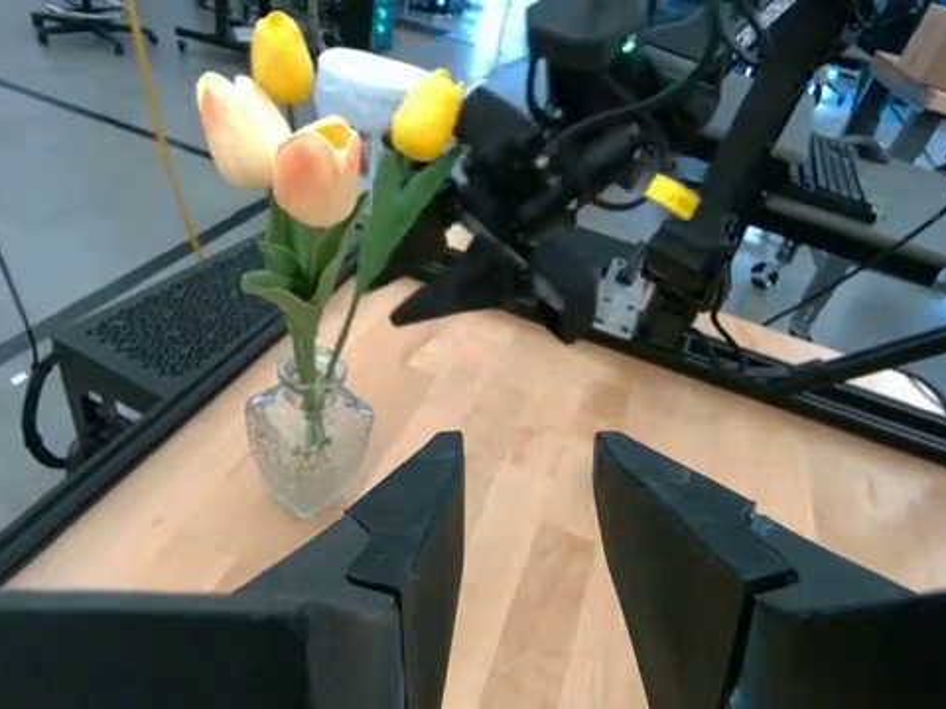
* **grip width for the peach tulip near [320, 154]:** 31 mm
